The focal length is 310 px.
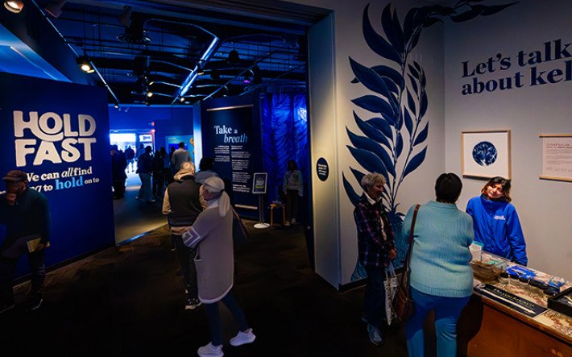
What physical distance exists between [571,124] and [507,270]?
1891mm

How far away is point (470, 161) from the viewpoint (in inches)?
177

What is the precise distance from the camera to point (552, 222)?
143 inches

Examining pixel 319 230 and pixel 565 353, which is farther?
pixel 319 230

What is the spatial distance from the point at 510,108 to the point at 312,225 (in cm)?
297

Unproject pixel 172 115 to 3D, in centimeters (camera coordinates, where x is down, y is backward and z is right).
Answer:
(-381, -1894, -686)

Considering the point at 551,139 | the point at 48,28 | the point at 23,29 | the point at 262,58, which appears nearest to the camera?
the point at 551,139

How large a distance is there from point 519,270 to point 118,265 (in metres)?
5.36

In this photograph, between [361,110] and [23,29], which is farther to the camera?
[23,29]

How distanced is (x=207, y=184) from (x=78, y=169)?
156 inches

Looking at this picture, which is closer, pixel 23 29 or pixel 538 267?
pixel 538 267

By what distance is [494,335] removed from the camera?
7.75 feet

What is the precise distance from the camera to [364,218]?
2868mm

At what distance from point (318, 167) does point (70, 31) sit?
748cm

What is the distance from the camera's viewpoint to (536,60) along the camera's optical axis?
11.8 ft

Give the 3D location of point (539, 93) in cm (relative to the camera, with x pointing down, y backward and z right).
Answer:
(-98, -362, 294)

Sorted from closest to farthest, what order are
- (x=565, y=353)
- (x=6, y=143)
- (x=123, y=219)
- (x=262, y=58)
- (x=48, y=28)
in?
(x=565, y=353)
(x=6, y=143)
(x=48, y=28)
(x=123, y=219)
(x=262, y=58)

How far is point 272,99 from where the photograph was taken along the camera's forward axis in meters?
8.16

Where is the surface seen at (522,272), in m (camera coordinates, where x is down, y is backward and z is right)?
(0.80, -2.69, 2.02)

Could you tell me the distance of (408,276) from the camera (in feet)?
8.34

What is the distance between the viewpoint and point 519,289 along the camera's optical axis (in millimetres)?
2490

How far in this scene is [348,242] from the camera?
4165 millimetres

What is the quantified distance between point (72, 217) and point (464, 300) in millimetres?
5721
